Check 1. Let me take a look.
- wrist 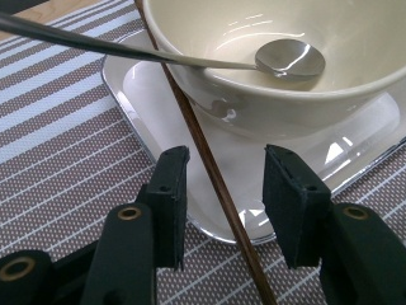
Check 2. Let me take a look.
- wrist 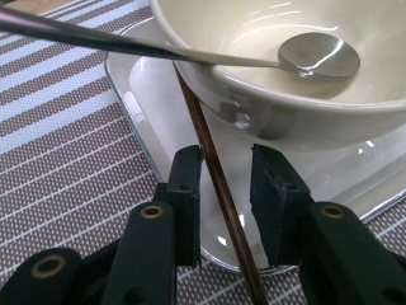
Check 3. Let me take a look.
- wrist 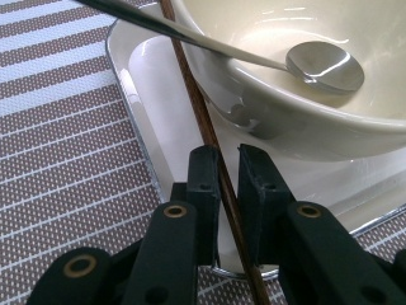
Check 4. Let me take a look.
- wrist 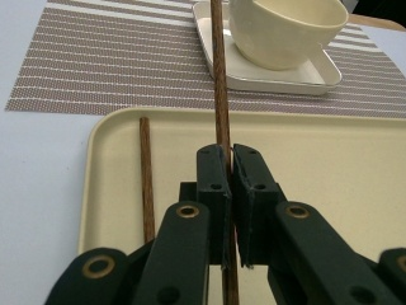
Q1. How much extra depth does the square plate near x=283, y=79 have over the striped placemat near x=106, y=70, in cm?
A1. Around 5.1 centimetres, I think.

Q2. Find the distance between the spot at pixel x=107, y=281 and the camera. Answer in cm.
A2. Depth: 5.2 centimetres.

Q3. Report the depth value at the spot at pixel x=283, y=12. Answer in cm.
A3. Close to 31.9 centimetres.

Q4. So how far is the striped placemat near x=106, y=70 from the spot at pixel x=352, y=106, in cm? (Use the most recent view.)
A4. I get 25.4 centimetres.

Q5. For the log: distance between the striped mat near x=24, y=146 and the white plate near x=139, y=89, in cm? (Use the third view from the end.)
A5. Looks like 7.1 centimetres.

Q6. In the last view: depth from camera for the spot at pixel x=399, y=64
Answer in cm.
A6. It's roughly 39.4 centimetres from the lens.

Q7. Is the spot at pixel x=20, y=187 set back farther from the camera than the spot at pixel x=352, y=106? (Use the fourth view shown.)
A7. no

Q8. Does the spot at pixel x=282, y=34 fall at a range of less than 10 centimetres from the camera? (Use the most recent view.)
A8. no

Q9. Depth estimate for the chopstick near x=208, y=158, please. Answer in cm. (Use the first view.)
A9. It's roughly 12.9 centimetres from the lens.

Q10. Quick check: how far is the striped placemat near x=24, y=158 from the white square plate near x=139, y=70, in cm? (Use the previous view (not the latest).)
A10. Estimated: 7.4 centimetres.

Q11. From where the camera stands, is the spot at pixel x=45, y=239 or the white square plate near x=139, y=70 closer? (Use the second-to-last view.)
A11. The spot at pixel x=45, y=239 is closer.

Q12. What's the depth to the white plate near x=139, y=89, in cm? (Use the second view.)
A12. It's about 15.9 centimetres away.

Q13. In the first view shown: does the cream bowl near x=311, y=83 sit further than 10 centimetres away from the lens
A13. yes

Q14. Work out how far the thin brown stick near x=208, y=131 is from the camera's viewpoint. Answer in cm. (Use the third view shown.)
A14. 10.7 centimetres or so.

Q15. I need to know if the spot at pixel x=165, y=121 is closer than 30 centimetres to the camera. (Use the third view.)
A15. yes

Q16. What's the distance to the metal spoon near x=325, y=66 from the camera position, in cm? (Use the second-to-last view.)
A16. The depth is 14.0 centimetres.

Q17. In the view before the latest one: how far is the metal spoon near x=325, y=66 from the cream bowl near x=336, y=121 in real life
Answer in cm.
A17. The distance is about 8.6 centimetres.

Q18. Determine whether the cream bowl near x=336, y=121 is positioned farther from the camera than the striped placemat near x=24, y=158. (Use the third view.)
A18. no

